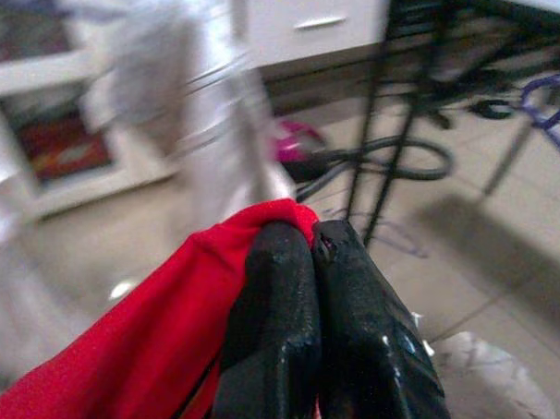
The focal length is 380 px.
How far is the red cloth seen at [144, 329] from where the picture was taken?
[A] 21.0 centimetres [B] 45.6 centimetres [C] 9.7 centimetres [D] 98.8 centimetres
[C]

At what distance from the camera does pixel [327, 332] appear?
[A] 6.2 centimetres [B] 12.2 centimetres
[A]

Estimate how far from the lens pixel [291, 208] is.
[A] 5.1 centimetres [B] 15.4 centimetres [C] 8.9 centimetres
[C]

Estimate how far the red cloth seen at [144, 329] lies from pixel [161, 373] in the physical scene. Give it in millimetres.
12 millimetres

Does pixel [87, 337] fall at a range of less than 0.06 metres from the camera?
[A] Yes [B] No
[B]

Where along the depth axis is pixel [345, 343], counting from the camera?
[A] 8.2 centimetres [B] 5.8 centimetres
[B]

